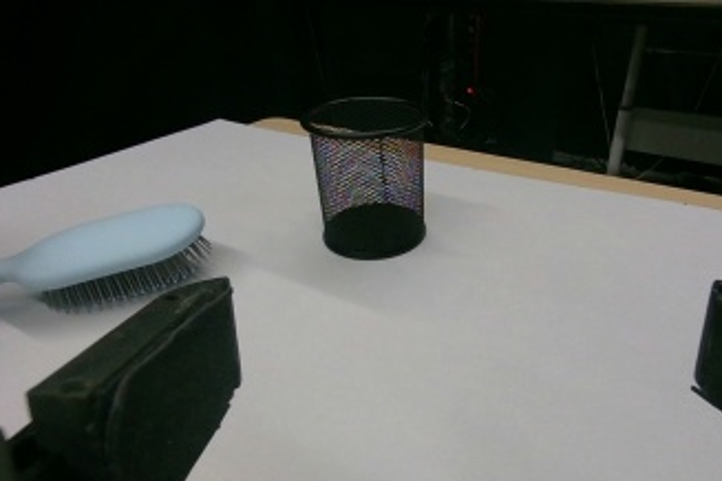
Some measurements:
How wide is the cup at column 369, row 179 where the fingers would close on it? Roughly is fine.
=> 0.08 metres
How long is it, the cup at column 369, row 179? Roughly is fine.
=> 0.13 metres
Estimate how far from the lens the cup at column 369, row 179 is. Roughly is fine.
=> 0.32 metres
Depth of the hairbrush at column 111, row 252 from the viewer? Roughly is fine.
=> 0.31 metres
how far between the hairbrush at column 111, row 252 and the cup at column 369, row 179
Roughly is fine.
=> 0.17 metres
